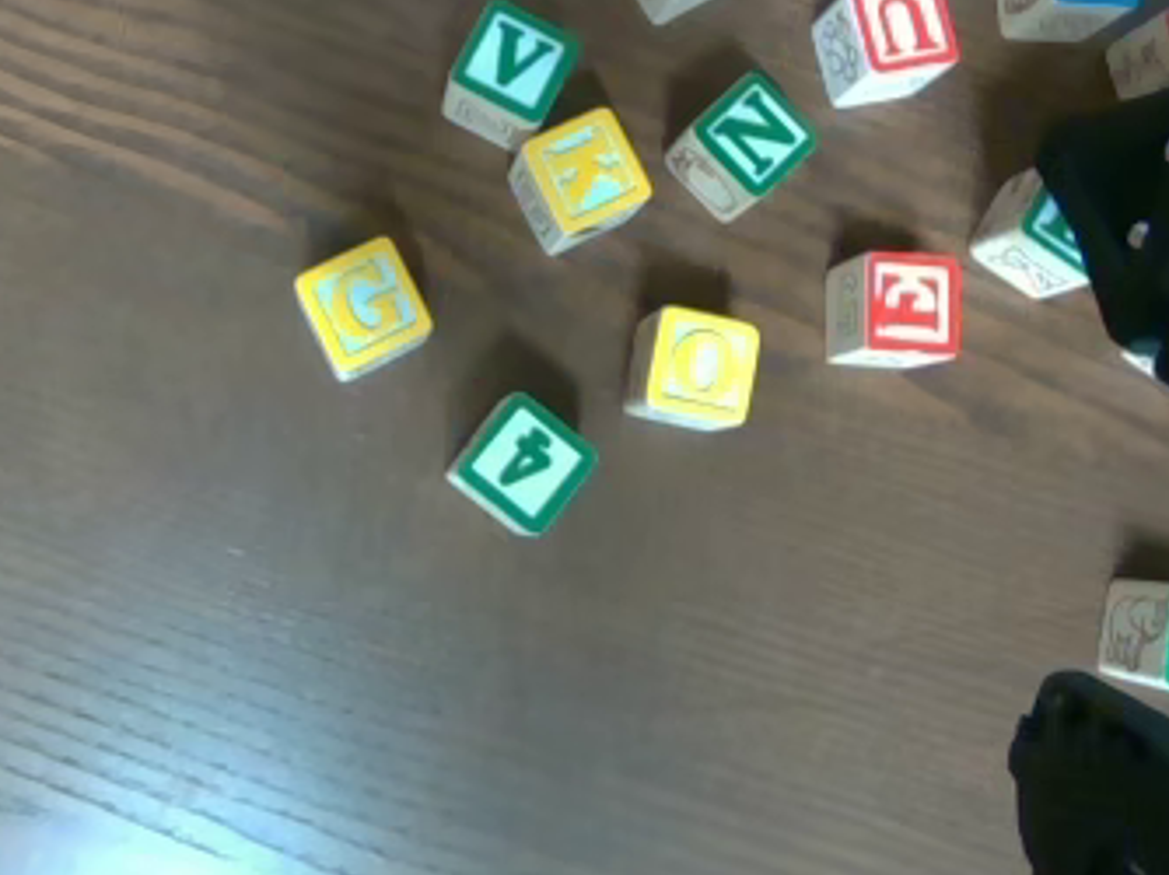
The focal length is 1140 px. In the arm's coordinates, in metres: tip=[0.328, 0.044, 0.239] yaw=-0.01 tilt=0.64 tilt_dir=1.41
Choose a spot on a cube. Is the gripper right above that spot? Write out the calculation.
Cube: at (526, 463)
Where the gripper would land: (356, 595)
Offset right in the image ≈ 0.046 m
Offset up in the image ≈ 0.037 m
Image right, in the arm's axes = (cos(yaw), sin(yaw)) = (cos(-0.01), sin(-0.01)) = (1.000, -0.010)
Image up, in the arm's axes = (-sin(yaw), cos(yaw)) = (0.010, 1.000)
Move = offset right * image right + offset up * image up = 0.046 * (1.000, -0.010) + 0.037 * (0.010, 1.000) = (0.046, 0.037) m
New position = tip + move = (0.328, 0.044) + (0.046, 0.037) = (0.374, 0.081) m
Distance to move = sqrt(0.046^2 + 0.037^2) = 0.059 m
Lined up (within 0.02 m)? 0.059 >= 0.02, so no
